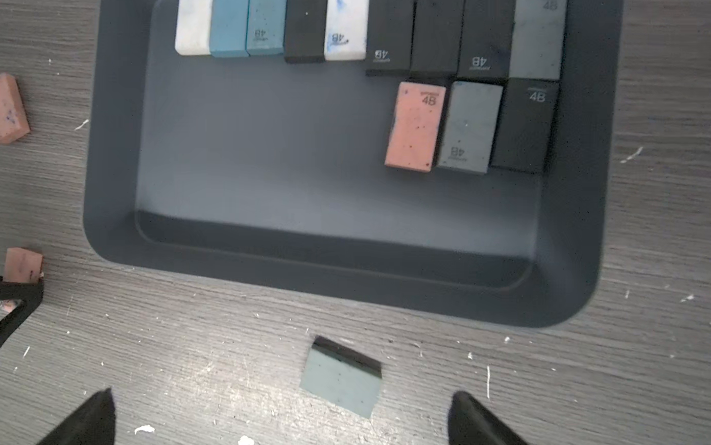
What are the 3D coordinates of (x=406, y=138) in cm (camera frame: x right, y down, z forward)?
(2.7, -4.4, 20.1)

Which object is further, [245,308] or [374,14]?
[245,308]

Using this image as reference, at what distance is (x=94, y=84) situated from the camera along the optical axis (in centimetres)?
17.7

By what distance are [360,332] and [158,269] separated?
129mm

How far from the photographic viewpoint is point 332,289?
19.6 cm

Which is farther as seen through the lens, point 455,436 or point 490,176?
point 490,176

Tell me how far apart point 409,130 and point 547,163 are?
74 mm

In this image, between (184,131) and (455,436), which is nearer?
(455,436)

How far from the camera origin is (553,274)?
202 millimetres

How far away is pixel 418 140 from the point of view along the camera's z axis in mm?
201

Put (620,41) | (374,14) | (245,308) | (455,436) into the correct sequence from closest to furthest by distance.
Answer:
1. (455,436)
2. (620,41)
3. (374,14)
4. (245,308)

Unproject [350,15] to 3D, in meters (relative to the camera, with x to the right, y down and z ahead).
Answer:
(-0.005, -0.113, 0.201)

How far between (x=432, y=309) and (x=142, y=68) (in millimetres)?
237

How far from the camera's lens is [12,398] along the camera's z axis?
9.07 inches

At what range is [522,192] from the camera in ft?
0.694

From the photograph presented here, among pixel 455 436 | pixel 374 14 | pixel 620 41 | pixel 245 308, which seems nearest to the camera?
pixel 455 436

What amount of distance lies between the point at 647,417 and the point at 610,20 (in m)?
0.185

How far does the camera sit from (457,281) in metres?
0.214

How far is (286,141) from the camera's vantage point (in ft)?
0.708

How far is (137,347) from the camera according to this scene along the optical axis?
0.226m

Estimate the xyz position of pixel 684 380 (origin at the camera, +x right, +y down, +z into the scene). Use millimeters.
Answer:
(162, 74, 212)

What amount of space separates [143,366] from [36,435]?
0.113 meters

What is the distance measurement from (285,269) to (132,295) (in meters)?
0.121
